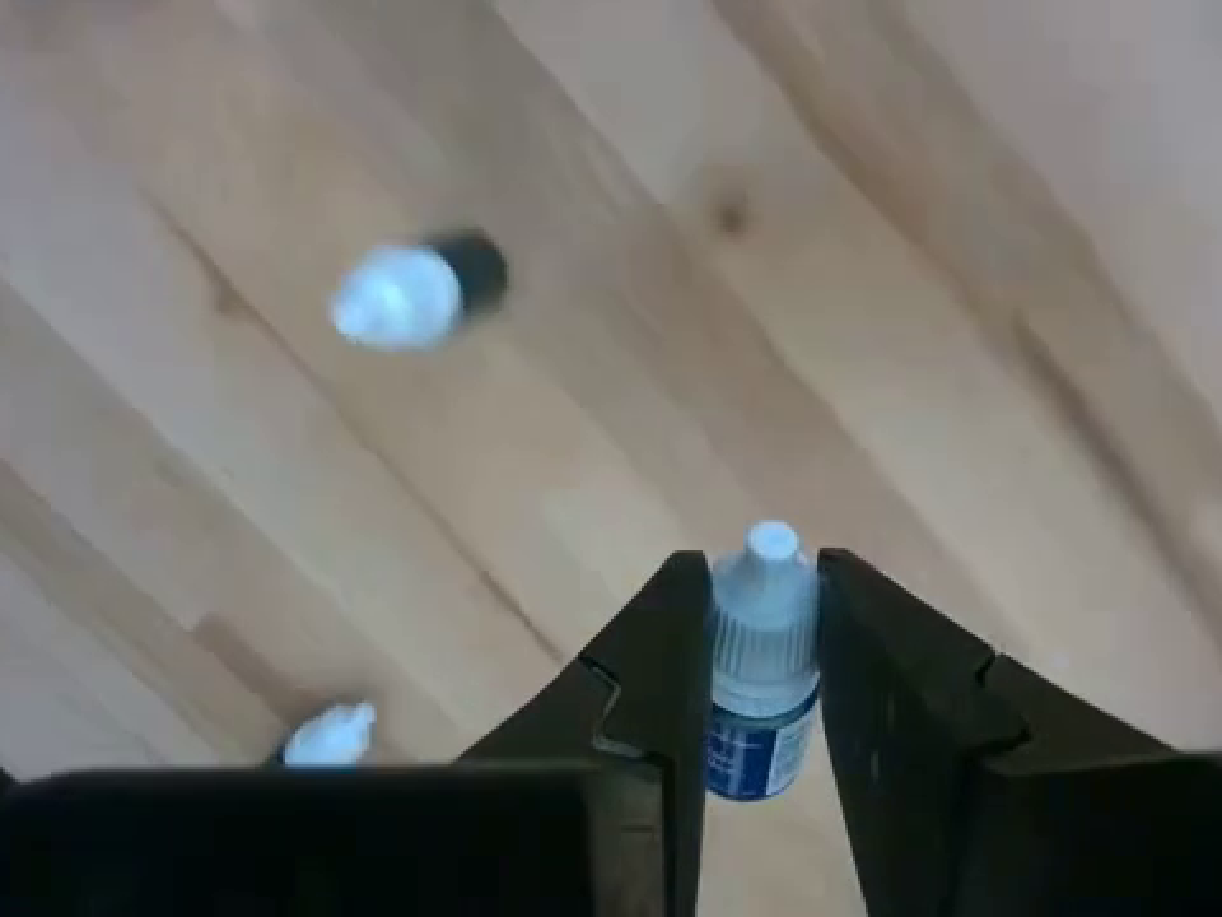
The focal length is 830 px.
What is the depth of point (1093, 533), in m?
0.181
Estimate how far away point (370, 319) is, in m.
0.139
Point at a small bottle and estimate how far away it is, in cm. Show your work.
Pixel: (416, 289)
Edges: (411, 246), (429, 346)
Span in pixels = √((429 - 411)² + (346 - 246)²) = 102 px
Real span ≈ 1.9 cm
Distance from the camera = focal length · real span / span in pixels = 830 · 1.9 / 102 = 15.5 cm
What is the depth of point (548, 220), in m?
0.174
